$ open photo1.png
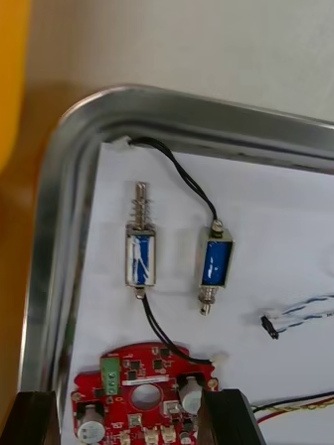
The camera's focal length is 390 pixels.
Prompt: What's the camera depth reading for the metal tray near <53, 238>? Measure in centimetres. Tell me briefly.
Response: Roughly 16.8cm.

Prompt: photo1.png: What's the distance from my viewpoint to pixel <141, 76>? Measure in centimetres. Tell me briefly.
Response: Around 17.8cm.

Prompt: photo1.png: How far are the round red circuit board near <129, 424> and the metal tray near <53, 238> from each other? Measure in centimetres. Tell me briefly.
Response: Estimated: 14.3cm.

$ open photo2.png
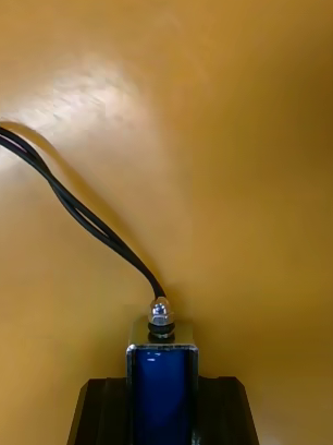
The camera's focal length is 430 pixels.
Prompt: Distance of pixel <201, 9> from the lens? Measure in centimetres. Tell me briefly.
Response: Somewhere near 9.4cm.

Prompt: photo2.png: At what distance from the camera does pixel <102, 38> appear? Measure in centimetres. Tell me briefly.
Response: Approximately 9.6cm.

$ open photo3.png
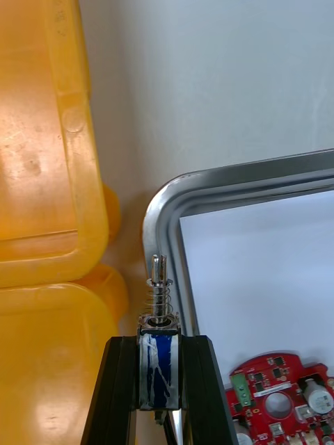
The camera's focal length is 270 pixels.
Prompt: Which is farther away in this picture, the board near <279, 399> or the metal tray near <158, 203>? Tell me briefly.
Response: The board sits farther back.

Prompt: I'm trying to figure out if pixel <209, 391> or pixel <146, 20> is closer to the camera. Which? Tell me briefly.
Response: Pixel <209, 391> is the nearer one.

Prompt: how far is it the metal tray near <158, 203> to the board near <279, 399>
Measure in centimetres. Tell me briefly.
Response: About 17.5cm apart.

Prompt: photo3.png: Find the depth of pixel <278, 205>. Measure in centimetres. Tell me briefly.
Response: 19.5cm.

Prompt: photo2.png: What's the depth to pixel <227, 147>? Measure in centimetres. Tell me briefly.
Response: The camera is 10.0cm from pixel <227, 147>.

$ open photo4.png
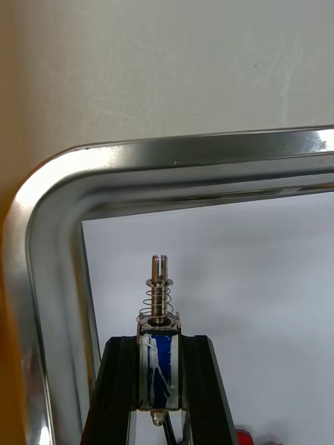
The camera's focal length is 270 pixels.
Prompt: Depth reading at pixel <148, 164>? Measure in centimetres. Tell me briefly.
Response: Maybe 10.1cm.

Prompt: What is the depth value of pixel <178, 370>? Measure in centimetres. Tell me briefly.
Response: Close to 9.2cm.

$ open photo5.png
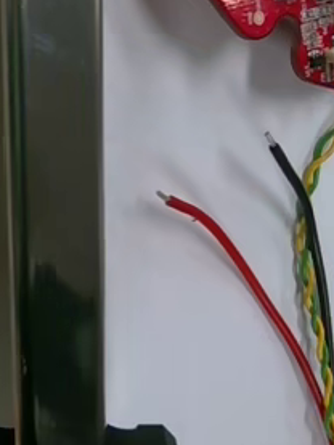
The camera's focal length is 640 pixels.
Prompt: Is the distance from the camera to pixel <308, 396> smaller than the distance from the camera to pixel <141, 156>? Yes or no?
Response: no

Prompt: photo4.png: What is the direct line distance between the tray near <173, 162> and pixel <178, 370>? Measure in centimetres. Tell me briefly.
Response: approx 7.3cm

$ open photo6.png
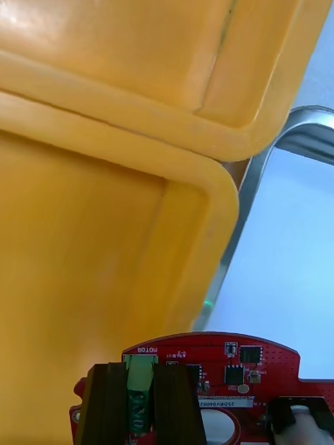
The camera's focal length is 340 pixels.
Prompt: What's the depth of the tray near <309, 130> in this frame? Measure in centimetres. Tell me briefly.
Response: 21.4cm, roughly.

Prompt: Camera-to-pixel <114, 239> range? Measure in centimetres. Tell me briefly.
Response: It's roughly 22.6cm from the lens.

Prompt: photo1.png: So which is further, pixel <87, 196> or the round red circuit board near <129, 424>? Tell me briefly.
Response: Probably the round red circuit board near <129, 424>.

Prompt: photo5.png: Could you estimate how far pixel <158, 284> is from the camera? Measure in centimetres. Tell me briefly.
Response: The camera is 13.6cm from pixel <158, 284>.

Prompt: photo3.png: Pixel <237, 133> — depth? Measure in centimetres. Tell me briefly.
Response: It's 19.4cm away.

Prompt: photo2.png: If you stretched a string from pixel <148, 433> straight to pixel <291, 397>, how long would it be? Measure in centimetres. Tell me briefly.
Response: Best guess: 3.7cm.

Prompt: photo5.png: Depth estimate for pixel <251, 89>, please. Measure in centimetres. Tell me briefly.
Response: 13.4cm, roughly.

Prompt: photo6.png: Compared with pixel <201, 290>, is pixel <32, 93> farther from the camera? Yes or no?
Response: no

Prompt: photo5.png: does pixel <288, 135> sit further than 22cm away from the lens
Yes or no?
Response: no

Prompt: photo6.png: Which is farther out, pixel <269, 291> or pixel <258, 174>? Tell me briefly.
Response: Pixel <269, 291>, by depth.

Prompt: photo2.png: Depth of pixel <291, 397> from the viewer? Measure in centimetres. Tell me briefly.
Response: About 11.0cm.

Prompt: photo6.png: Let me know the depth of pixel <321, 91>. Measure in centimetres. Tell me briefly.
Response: The camera is 23.4cm from pixel <321, 91>.

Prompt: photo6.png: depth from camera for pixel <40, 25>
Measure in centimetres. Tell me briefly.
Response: Somewhere near 17.9cm.

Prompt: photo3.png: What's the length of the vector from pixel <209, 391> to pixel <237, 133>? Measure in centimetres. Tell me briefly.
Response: I get 16.6cm.

